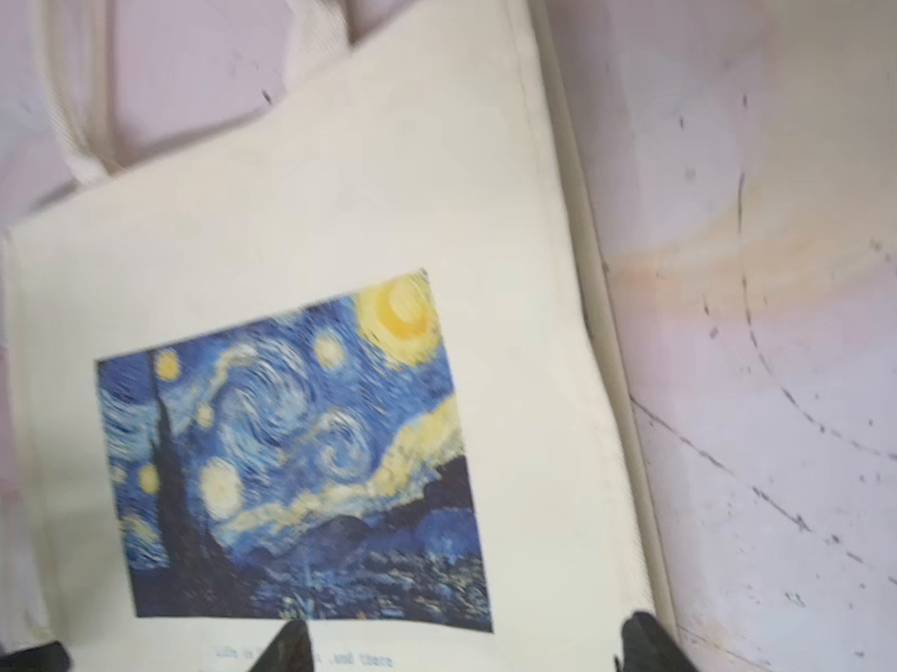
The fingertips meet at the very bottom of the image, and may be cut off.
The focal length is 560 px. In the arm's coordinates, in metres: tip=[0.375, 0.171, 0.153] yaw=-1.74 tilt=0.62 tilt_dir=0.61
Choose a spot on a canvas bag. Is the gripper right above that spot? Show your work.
Canvas bag: at (393, 175)
Going straight down, the gripper lands at: (614, 468)
Gap right in the image ≈ -0.093 m
Gap up in the image ≈ 0.105 m
Image right, in the arm's axes = (cos(yaw), sin(yaw)) = (cos(-1.74), sin(-1.74)) = (-0.168, -0.986)
Image up, in the arm's axes = (-sin(yaw), cos(yaw)) = (0.986, -0.168)
Move = gap right × image right + gap up × image up = -0.093 × (-0.168, -0.986) + 0.105 × (0.986, -0.168) = (0.119, 0.074) m
New position = tip + move = (0.375, 0.171) + (0.119, 0.074) = (0.494, 0.245) m
Length of the move = √(0.119² + 0.074²) = 0.140 m
Lined up (within 0.02 m)? 0.140 ≥ 0.02, so no
